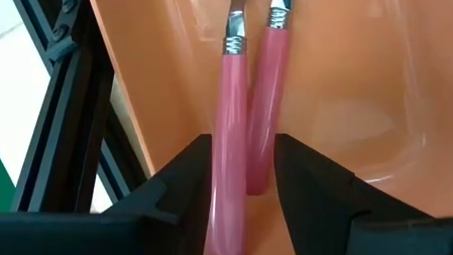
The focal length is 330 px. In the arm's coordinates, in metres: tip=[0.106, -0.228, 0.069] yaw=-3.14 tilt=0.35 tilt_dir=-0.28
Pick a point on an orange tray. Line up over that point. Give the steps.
Orange tray: at (451, 56)
Going straight down, the gripper lands at: (273, 96)
Error right in the picture ~ 0.075 m
Error up in the picture ~ 0.025 m
Picture right, in the arm's axes = (cos(yaw), sin(yaw)) = (cos(-3.14), sin(-3.14)) = (-1.000, -0.002)
Picture up, in the arm's axes = (-sin(yaw), cos(yaw)) = (0.002, -1.000)
Move = error right * picture right + error up * picture up = 0.075 * (-1.000, -0.002) + 0.025 * (0.002, -1.000) = (-0.075, -0.025) m
Goal = tip + move = (0.106, -0.228) + (-0.075, -0.025) = (0.031, -0.253) m
Length of the move = sqrt((-0.075)**2 + (-0.025)**2) = 0.079 m
Lined up already (within 0.02 m)? 0.079 >= 0.02, so no
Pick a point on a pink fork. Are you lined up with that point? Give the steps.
Pink fork: at (231, 56)
Going straight down, the gripper lands at: (273, 96)
Error right in the picture ~ -0.018 m
Error up in the picture ~ 0.022 m
Picture right, in the arm's axes = (cos(yaw), sin(yaw)) = (cos(-3.14), sin(-3.14)) = (-1.000, -0.002)
Picture up, in the arm's axes = (-sin(yaw), cos(yaw)) = (0.002, -1.000)
Move = error right * picture right + error up * picture up = -0.018 * (-1.000, -0.002) + 0.022 * (0.002, -1.000) = (0.018, -0.022) m
Goal = tip + move = (0.106, -0.228) + (0.018, -0.022) = (0.124, -0.250) m
Length of the move = sqrt(0.018**2 + (-0.022)**2) = 0.028 m
Lined up (within 0.02 m)? 0.028 >= 0.02, so no
